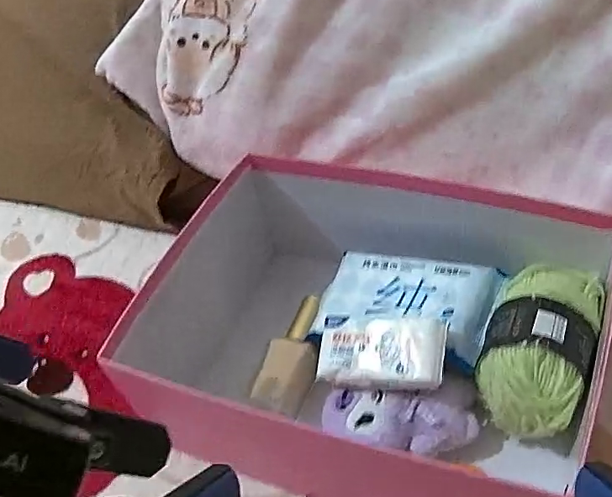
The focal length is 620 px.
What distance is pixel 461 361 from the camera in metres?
0.39

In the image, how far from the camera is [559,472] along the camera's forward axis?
35.9cm

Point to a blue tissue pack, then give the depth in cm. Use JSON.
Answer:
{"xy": [414, 290], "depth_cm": 43.4}

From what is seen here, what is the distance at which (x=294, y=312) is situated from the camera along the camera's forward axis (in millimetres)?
506

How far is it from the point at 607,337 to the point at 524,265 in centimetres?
12.2

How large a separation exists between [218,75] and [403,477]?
1.180ft

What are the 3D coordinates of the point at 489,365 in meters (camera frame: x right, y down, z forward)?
(0.113, 0.072, 0.372)

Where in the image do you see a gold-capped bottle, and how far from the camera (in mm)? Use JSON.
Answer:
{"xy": [288, 365], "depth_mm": 426}

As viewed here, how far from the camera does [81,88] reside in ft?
1.98

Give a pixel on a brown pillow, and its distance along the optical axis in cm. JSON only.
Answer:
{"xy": [18, 71], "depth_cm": 64.4}

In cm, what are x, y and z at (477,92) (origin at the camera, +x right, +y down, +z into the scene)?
(12.2, -11.6, 43.8)

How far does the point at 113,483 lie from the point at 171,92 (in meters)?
0.33

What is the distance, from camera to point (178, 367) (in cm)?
44.2

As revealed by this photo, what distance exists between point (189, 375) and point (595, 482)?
0.38 meters

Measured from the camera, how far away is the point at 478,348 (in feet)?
1.29

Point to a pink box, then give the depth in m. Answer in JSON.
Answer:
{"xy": [328, 457], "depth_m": 0.323}

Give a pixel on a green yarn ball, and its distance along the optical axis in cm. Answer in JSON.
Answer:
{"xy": [536, 353], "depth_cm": 35.4}

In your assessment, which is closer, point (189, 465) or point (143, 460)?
point (143, 460)

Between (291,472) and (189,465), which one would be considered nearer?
(291,472)

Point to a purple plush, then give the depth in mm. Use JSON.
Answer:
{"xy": [398, 417], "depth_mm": 379}

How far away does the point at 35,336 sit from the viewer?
0.53 metres

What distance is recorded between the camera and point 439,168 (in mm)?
478

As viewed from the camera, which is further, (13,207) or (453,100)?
(13,207)
